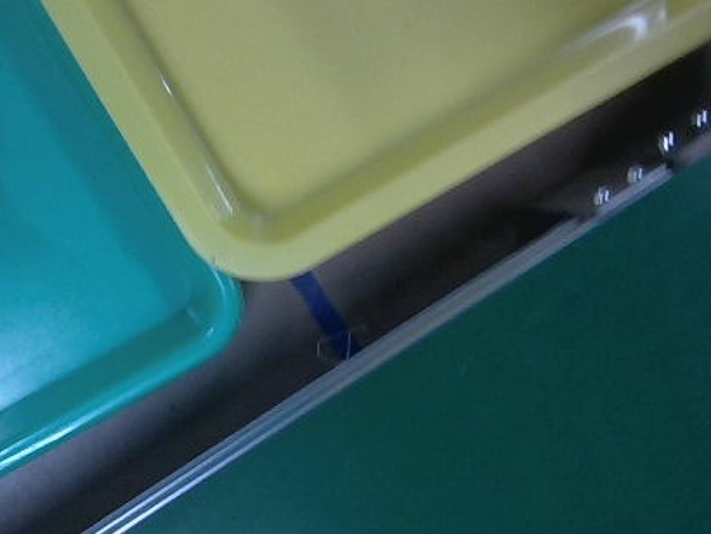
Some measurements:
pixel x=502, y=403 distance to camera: 30 cm
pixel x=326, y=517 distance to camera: 30 cm
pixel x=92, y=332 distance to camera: 34 cm
